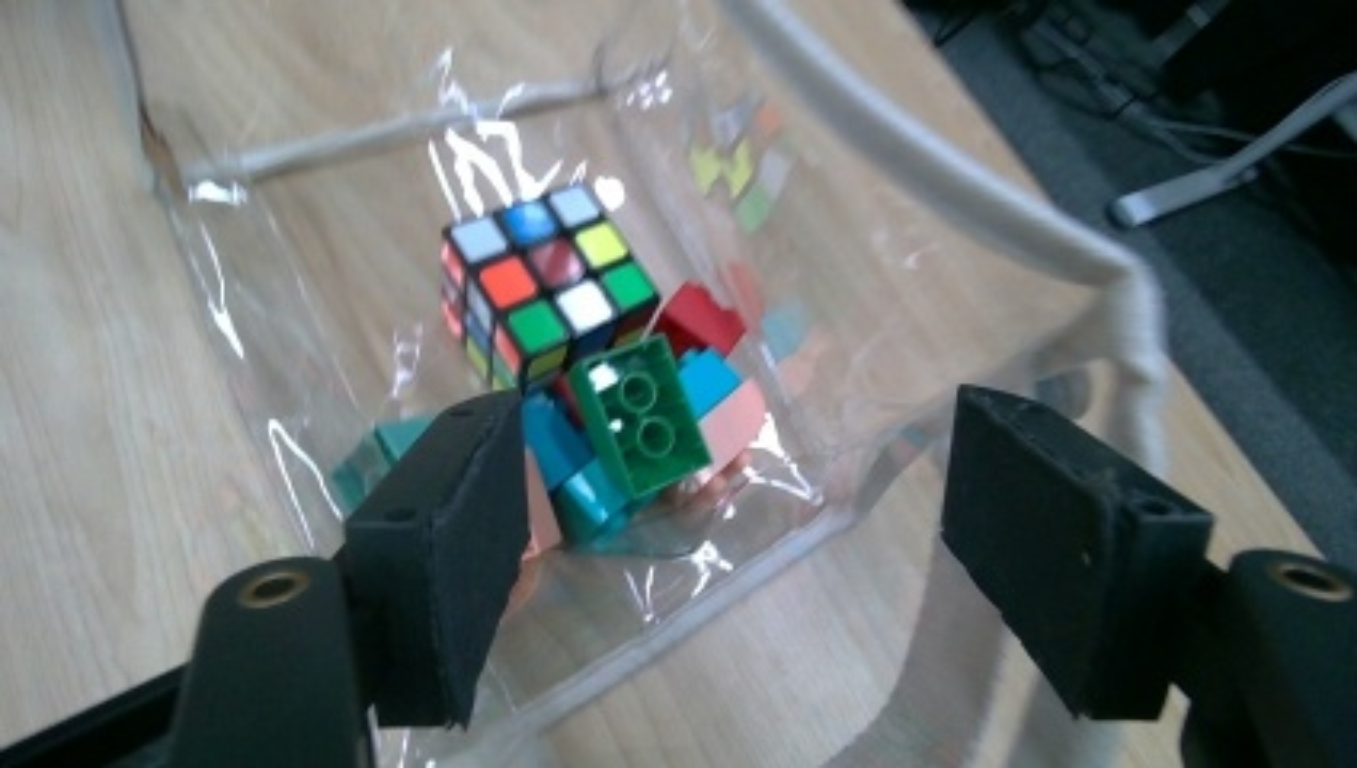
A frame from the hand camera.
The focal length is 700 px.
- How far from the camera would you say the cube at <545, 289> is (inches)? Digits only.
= 9.1
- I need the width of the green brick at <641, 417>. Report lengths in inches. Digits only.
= 1.4
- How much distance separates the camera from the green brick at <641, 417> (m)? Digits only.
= 0.236
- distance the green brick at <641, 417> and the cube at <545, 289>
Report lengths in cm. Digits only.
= 5.3
